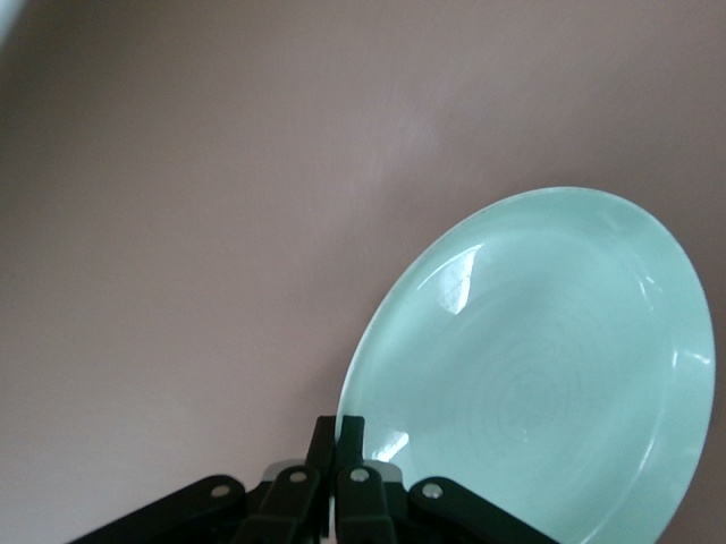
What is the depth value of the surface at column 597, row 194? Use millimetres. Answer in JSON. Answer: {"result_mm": 156}
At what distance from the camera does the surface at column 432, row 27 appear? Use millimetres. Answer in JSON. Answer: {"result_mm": 215}
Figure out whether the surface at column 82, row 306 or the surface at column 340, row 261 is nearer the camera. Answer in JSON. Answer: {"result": "surface at column 340, row 261"}
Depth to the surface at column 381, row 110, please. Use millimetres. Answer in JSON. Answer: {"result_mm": 227}
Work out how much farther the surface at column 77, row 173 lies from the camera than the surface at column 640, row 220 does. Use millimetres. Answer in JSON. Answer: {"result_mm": 105}
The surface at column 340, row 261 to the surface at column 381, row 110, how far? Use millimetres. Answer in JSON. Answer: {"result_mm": 83}
